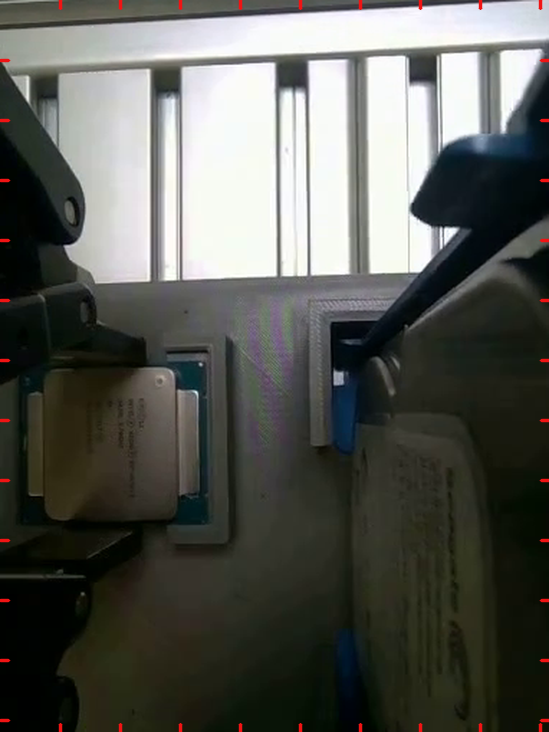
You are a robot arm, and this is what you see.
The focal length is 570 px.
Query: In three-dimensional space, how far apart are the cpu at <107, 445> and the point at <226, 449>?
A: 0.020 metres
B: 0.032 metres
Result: B
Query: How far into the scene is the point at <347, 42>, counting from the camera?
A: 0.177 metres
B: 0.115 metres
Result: A
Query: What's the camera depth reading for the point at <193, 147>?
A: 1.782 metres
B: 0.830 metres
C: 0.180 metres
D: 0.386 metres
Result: C
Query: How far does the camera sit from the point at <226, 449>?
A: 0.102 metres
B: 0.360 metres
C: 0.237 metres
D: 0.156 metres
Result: D
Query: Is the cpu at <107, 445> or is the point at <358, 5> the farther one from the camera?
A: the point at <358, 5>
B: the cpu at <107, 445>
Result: A
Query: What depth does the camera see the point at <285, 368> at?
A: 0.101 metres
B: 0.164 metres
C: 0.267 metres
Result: B
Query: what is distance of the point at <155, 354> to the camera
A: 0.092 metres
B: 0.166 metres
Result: B
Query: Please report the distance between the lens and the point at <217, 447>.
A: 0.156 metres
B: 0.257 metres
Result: A
